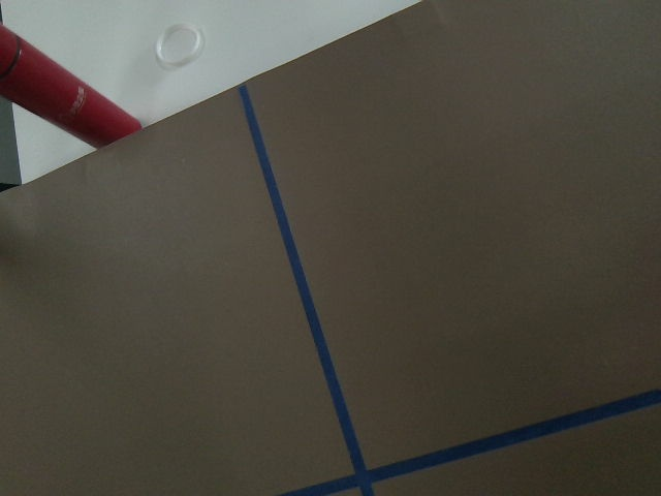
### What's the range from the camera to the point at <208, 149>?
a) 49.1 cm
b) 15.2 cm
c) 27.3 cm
a

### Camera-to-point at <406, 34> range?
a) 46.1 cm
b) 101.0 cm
a

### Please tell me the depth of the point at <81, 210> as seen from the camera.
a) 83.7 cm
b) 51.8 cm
b

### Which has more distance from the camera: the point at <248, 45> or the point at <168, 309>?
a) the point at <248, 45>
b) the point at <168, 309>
a

